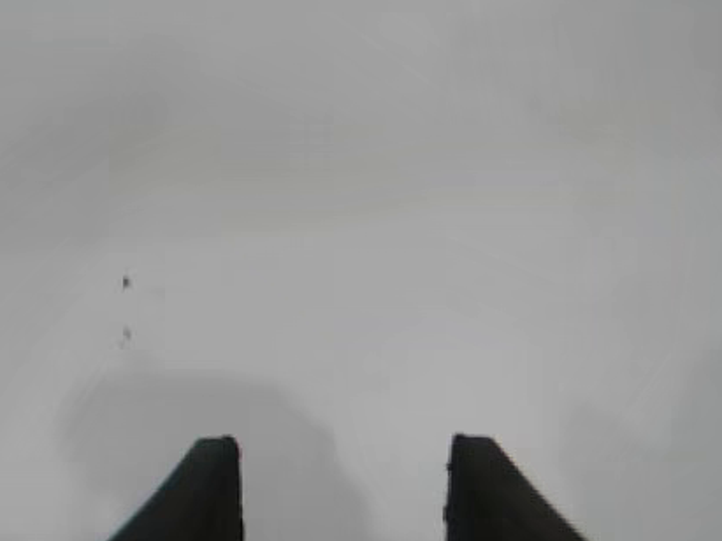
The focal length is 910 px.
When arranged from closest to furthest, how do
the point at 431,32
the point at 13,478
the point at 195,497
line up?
the point at 195,497 < the point at 13,478 < the point at 431,32

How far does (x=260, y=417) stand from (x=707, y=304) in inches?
6.28

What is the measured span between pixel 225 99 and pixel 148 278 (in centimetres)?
7.2

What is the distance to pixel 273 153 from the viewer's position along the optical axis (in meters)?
0.331

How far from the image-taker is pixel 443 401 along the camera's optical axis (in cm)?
31.0

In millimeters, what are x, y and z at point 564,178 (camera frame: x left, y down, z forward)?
(-73, -33, 329)

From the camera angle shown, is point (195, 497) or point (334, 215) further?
point (334, 215)

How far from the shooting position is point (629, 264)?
0.322 m

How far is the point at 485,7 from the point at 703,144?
0.309 ft

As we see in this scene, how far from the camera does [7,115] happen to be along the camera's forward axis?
33.3cm

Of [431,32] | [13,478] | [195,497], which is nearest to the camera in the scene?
[195,497]

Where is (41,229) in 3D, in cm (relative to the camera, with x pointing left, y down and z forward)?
(11.4, -1.5, 32.3)

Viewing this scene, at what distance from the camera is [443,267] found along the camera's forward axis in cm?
32.1

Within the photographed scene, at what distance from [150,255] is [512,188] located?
0.431ft

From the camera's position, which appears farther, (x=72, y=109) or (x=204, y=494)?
(x=72, y=109)

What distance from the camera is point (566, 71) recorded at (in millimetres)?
339

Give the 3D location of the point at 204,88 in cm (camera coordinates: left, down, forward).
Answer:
(5.8, -6.7, 33.6)

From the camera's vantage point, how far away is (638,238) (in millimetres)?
324

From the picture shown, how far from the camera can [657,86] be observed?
13.31 inches

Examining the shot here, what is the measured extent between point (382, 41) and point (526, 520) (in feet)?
0.883

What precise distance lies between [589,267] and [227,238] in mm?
128

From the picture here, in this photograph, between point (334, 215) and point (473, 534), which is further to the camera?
point (334, 215)

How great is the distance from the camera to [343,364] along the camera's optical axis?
0.313 metres
